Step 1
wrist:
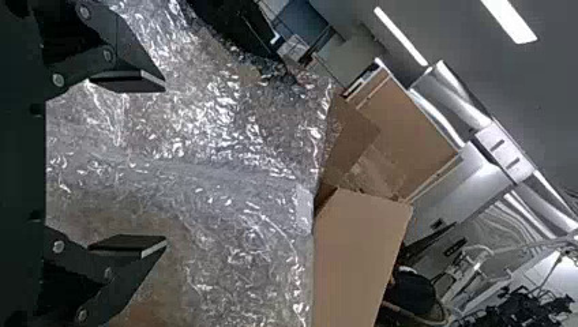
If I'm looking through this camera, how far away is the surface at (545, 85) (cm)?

286 centimeters

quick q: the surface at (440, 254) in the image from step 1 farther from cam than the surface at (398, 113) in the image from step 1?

yep

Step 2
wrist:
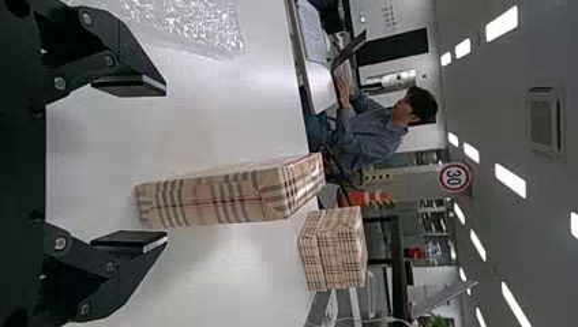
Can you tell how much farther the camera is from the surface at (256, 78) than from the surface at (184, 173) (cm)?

16 centimeters

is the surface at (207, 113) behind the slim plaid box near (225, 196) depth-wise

yep

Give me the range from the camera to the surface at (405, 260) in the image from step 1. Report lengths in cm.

422 centimeters

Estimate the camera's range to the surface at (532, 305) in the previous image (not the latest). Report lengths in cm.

222 centimeters

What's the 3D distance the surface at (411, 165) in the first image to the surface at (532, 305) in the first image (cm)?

168 centimeters

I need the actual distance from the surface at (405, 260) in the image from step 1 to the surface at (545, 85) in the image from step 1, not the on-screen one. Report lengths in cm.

270 centimeters

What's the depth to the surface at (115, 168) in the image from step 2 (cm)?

18 centimeters

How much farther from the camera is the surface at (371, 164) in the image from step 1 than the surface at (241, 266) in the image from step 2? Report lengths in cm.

147 centimeters

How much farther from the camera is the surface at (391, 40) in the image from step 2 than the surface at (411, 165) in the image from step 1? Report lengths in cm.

363 centimeters

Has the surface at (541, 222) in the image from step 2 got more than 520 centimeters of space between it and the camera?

nope

